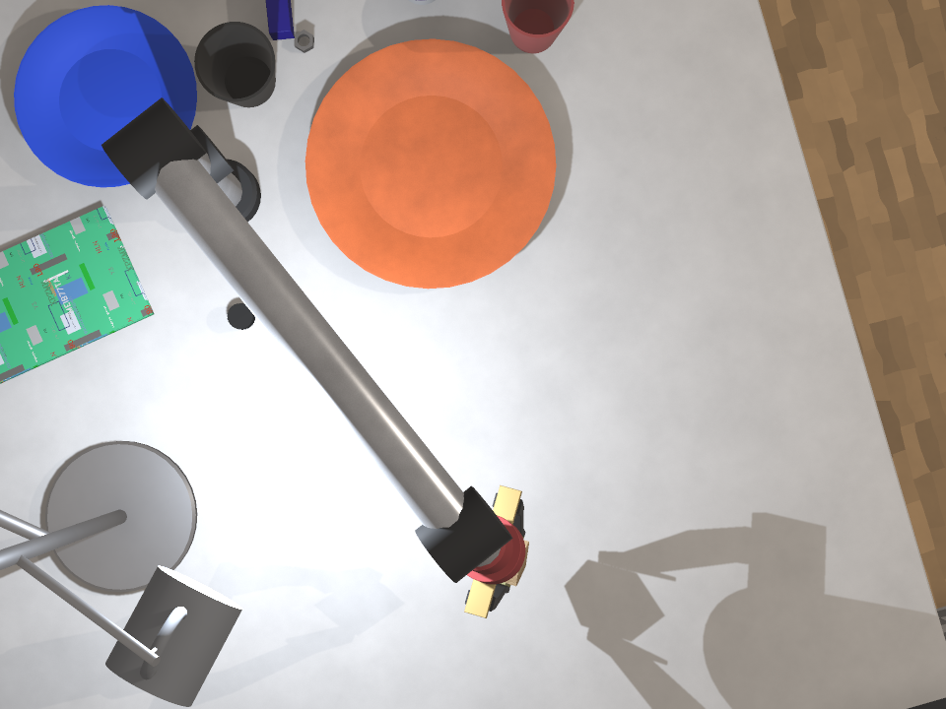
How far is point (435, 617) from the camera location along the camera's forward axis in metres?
1.449

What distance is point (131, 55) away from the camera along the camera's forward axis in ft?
4.788

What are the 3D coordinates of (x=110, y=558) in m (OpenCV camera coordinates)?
(-0.369, 0.208, 1.437)

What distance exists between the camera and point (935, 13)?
6.995 ft

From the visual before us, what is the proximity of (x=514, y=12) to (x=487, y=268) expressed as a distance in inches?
10.39

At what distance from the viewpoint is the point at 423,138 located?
1457 millimetres

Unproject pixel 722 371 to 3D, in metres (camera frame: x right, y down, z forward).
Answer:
(0.258, 0.018, 1.455)

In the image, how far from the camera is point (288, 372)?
4.774ft

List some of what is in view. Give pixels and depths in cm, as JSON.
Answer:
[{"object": "plate", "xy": [431, 163], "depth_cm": 145.6}, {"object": "mug", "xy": [176, 635], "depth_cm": 110.0}]

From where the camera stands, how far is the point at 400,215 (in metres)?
1.455

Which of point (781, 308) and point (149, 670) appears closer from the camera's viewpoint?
point (149, 670)

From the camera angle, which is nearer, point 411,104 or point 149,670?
point 149,670

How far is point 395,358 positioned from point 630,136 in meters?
0.335

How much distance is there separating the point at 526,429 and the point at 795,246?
337 millimetres

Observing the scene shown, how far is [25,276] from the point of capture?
4.752ft

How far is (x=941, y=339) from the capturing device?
212.0 centimetres

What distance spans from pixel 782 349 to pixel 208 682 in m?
0.684
